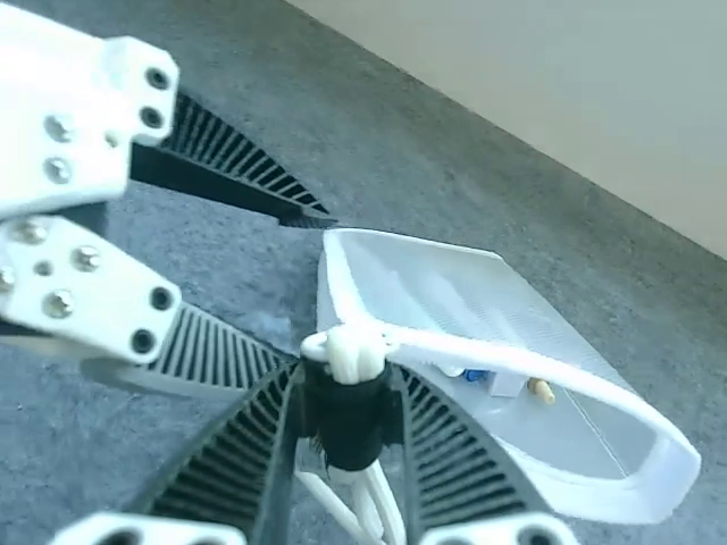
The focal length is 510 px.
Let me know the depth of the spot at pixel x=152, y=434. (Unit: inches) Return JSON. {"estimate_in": 9.6}
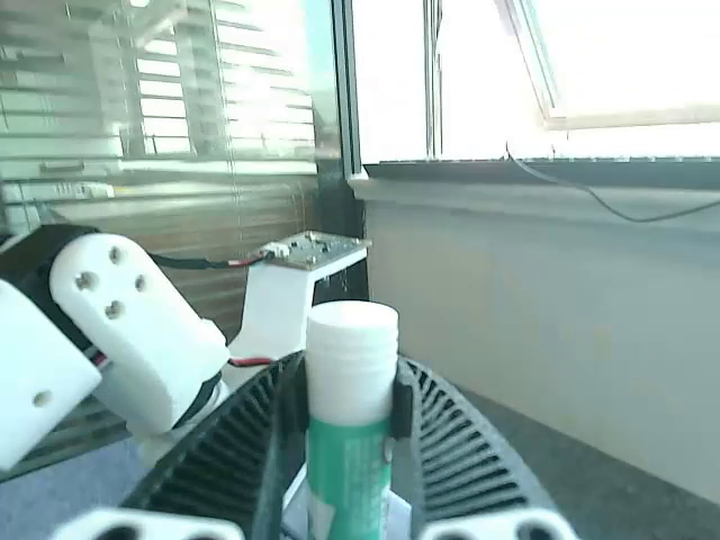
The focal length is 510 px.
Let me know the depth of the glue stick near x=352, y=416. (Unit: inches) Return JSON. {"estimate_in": 4.5}
